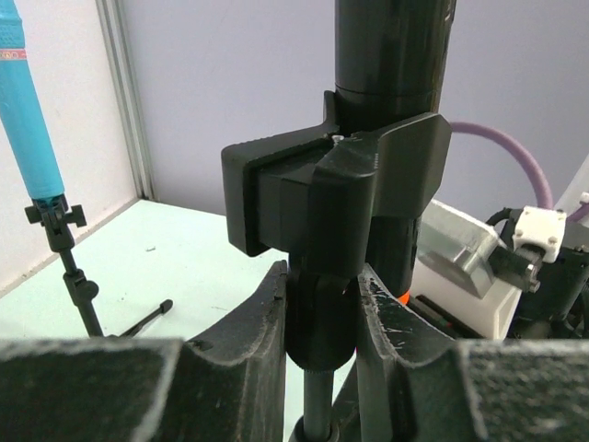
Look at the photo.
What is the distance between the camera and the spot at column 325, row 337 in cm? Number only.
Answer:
11.9
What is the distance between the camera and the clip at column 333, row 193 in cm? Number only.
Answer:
8.8
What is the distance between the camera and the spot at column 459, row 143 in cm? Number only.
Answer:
67.2
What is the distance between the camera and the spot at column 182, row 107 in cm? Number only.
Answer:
81.5
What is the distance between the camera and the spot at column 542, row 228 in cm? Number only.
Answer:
17.1
